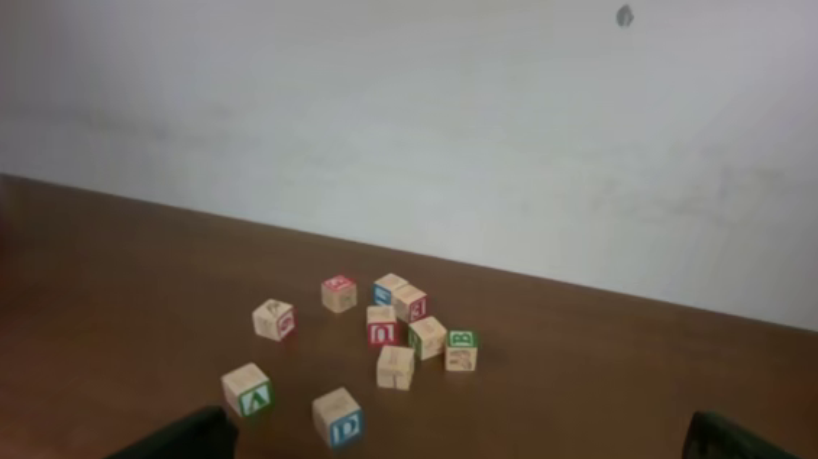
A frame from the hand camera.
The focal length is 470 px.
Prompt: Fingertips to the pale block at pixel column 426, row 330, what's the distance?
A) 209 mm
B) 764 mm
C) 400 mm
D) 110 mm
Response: C

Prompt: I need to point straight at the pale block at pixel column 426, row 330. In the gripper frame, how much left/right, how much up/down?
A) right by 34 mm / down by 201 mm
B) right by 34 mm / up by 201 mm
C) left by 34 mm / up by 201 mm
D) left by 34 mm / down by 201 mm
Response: D

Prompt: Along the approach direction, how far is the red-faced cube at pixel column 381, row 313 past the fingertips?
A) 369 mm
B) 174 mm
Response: A

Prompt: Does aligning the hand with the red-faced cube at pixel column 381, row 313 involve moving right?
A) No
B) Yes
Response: A

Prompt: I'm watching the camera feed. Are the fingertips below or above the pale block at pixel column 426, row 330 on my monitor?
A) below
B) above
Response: A

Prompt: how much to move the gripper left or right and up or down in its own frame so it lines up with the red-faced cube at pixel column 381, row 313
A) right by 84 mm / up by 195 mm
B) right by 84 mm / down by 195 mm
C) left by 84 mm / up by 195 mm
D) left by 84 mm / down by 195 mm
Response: D

